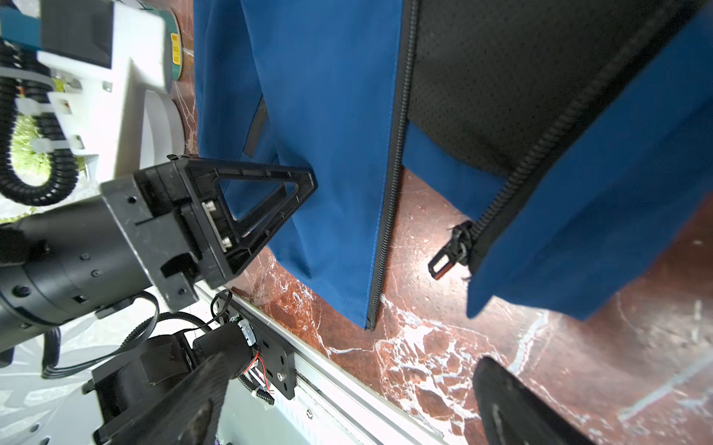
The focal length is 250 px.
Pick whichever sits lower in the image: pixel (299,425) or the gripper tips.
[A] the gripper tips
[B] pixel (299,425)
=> [B]
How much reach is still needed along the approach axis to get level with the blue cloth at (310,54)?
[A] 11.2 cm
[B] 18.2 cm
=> [A]
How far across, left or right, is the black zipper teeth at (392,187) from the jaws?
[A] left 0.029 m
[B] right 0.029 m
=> [B]
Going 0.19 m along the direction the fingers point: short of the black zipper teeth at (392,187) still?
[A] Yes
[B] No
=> [B]
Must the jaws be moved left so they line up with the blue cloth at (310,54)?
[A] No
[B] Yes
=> [B]
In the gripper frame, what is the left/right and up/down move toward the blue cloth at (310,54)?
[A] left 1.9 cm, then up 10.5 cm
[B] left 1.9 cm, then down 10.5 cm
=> [A]
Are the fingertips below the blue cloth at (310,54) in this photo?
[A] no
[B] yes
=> [B]
